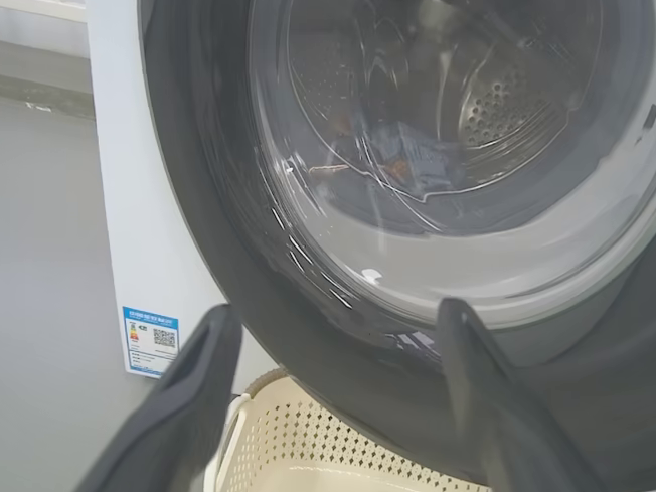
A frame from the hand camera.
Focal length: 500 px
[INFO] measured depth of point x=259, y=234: 433 millimetres.
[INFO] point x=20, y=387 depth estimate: 614 millimetres.
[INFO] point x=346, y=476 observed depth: 576 millimetres.
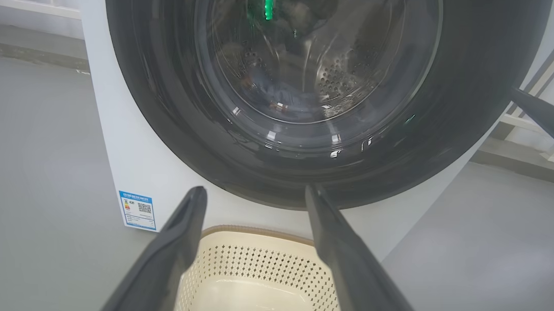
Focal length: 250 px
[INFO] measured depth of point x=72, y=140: 715 millimetres.
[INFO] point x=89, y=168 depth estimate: 649 millimetres.
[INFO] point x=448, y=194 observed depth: 942 millimetres.
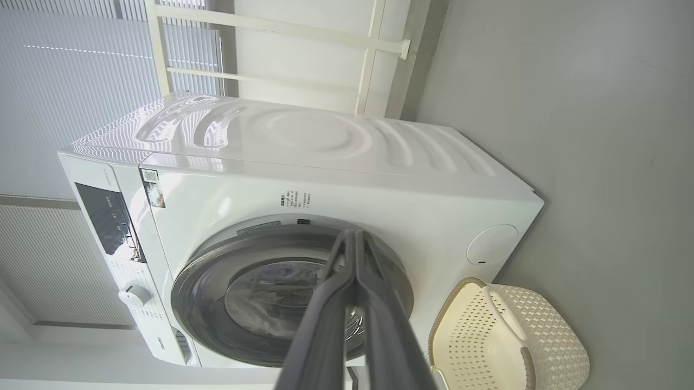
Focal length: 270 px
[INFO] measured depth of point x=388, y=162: 483 millimetres.
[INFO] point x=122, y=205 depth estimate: 388 millimetres.
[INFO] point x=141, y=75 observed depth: 964 millimetres.
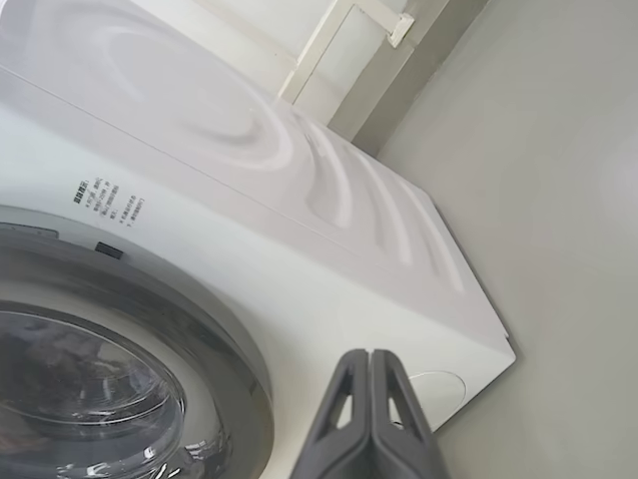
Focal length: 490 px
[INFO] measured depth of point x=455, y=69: 1032 millimetres.
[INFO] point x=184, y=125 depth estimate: 471 millimetres.
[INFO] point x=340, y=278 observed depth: 434 millimetres.
